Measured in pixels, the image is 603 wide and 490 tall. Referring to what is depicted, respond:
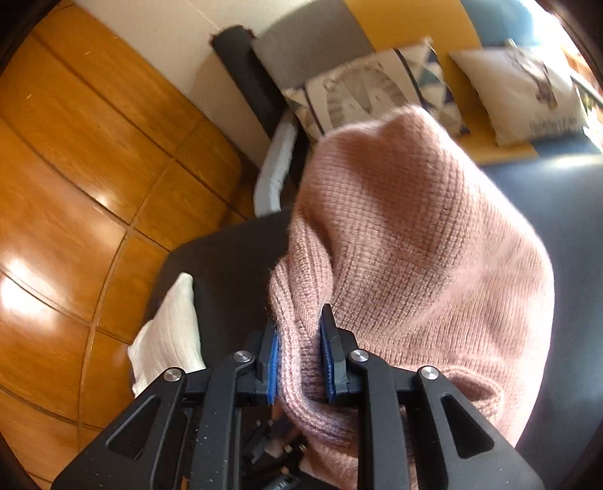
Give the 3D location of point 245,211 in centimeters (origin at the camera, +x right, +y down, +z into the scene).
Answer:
(-29.1, -23.2, 128.3)

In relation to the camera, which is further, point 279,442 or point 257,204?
point 257,204

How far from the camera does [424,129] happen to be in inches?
3.86

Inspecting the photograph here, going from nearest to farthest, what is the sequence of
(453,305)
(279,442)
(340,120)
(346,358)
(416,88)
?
1. (346,358)
2. (453,305)
3. (279,442)
4. (416,88)
5. (340,120)

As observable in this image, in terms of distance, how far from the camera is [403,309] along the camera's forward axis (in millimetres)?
110

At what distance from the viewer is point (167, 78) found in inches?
33.10

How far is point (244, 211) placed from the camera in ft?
4.189

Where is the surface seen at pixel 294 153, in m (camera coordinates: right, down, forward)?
(-0.012, -0.373, 0.824)

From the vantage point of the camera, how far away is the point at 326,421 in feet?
0.232

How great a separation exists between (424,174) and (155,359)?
1.603ft

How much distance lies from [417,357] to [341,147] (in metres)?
0.128

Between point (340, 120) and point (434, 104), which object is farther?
point (340, 120)

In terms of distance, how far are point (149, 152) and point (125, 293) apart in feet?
1.974

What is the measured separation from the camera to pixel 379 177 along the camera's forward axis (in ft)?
0.386

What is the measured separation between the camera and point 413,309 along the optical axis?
0.108 m

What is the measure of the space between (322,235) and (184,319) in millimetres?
424

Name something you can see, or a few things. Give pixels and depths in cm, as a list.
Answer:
- pink sweater (415, 264): 10.9 cm

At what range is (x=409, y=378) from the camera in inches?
2.69
